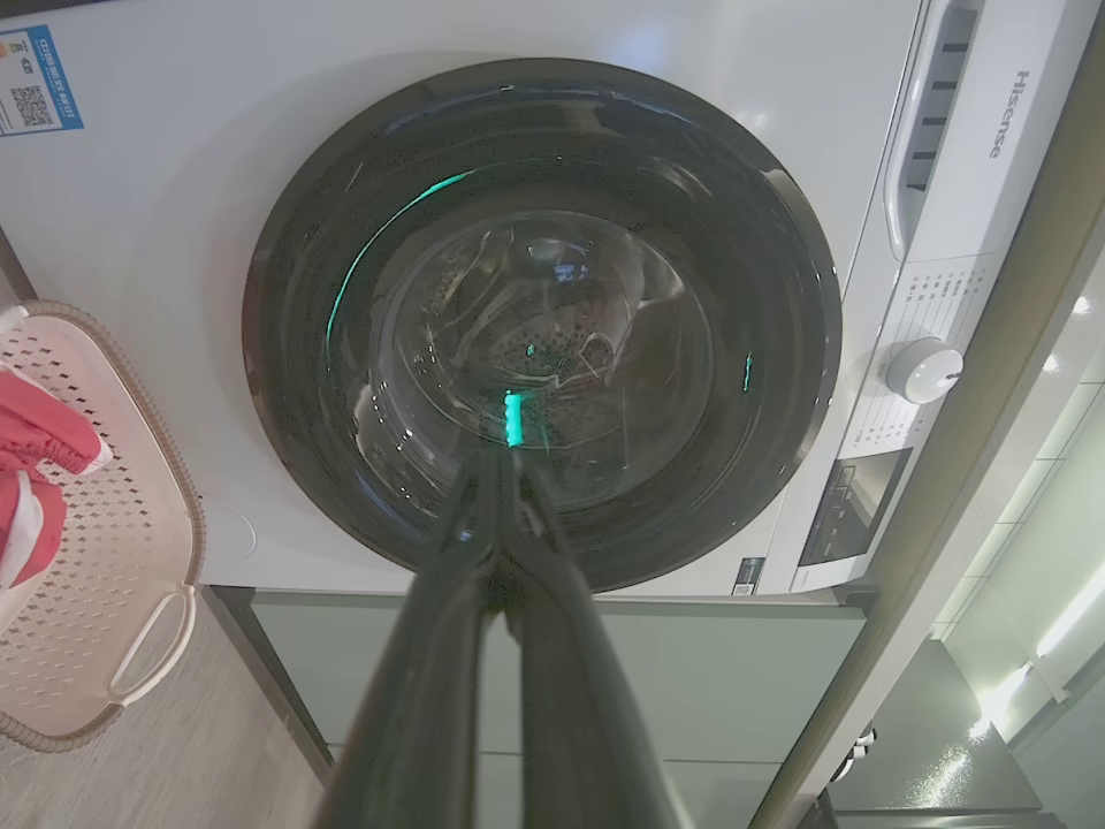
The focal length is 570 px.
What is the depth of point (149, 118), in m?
0.418
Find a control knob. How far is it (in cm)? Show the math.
Position in the image: (923, 371)
Edges: (901, 348), (946, 393)
Size in pixels = √((946 − 901)² + (393 − 348)²) = 64 px
Actual size ≈ 5.5 cm
Distance from the camera = focal length × actual size / size in pixels = 570 × 5.5 / 64 = 49.0 cm
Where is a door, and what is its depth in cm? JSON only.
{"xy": [539, 322], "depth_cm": 51.1}
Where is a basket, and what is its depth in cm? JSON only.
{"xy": [146, 518], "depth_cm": 54.2}
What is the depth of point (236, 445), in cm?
59.0
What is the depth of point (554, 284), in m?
0.487
